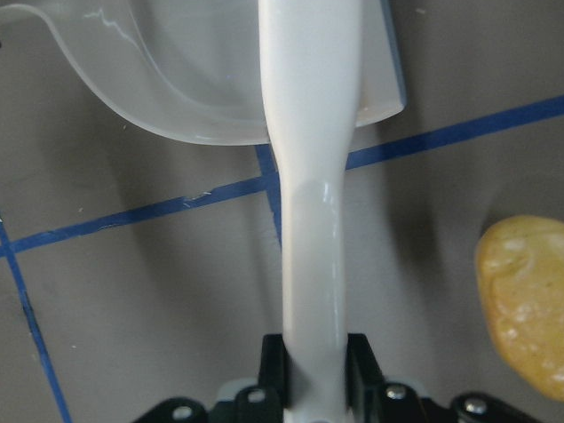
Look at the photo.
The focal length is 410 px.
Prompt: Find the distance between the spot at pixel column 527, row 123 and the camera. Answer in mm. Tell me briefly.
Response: From the lens, the spot at pixel column 527, row 123 is about 228 mm away.

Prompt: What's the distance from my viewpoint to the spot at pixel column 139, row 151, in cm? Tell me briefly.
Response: The spot at pixel column 139, row 151 appears at a camera distance of 28.3 cm.

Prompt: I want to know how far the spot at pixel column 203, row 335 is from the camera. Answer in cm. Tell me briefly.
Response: The spot at pixel column 203, row 335 is at a depth of 29.8 cm.

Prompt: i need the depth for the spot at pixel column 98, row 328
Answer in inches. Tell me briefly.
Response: The spot at pixel column 98, row 328 lies at roughly 12.5 in from the camera.

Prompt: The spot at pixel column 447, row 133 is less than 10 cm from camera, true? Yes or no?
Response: No.

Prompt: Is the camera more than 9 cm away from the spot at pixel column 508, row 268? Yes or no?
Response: Yes.

